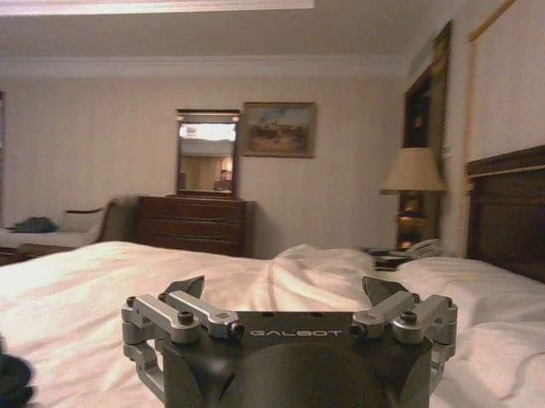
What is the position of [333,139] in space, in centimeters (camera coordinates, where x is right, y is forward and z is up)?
(68.5, 353.0, 70.6)

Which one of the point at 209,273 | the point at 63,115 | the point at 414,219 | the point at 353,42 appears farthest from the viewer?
the point at 63,115

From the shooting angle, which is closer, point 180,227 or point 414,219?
point 414,219

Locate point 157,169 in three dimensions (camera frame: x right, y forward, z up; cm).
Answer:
(-126.0, 378.5, 41.9)

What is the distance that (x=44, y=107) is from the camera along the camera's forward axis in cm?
393.2

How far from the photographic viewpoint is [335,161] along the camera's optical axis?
353.3 centimetres

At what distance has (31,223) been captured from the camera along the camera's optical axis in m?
3.672

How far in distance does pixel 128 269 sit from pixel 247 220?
2020mm

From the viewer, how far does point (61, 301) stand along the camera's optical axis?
94.4 centimetres

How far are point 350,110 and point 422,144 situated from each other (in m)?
0.820

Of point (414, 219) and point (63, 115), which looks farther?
point (63, 115)

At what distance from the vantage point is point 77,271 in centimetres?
120.7

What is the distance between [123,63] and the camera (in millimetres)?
3798

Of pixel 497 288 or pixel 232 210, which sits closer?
pixel 497 288

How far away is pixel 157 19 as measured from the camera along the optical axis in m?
2.885

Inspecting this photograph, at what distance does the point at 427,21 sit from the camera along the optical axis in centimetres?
269.1

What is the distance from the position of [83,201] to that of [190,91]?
180.8 cm

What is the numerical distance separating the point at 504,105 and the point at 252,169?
8.061ft

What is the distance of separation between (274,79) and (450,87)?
6.142ft

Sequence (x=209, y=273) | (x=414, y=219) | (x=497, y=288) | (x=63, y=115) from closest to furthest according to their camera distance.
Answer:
(x=497, y=288) < (x=209, y=273) < (x=414, y=219) < (x=63, y=115)

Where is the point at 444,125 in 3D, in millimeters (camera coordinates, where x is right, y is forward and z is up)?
(1227, 2304, 565)

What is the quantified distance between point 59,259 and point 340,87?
303.9 centimetres

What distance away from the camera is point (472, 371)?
28.89 inches
